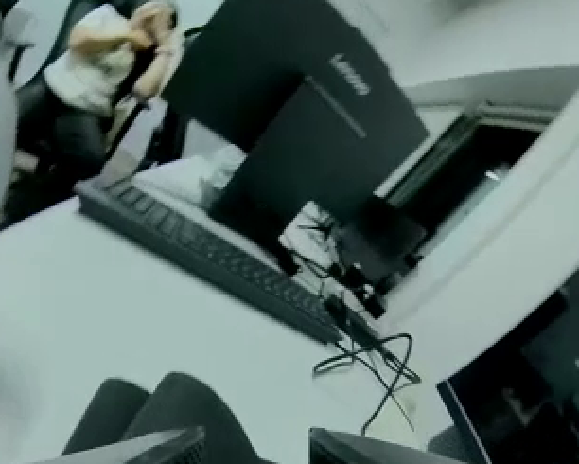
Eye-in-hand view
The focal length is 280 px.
1. What depth would a depth sensor at the camera report for the point at <178, 67>?
46.1 centimetres or so.
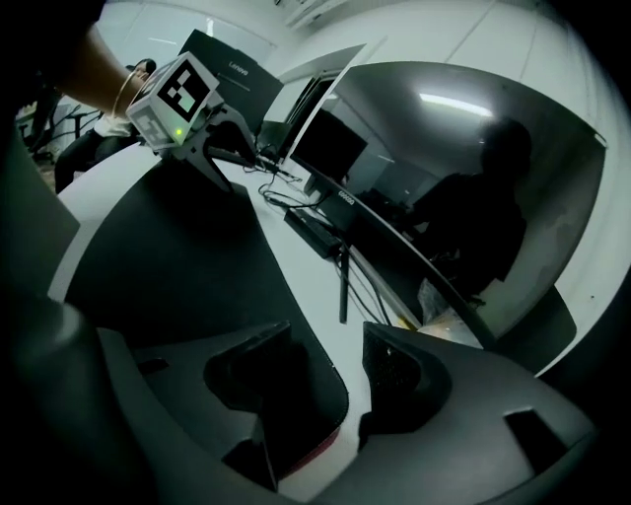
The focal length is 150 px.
2. What depth would a depth sensor at the camera report for the point at <203, 156>?
15.2 centimetres or so.
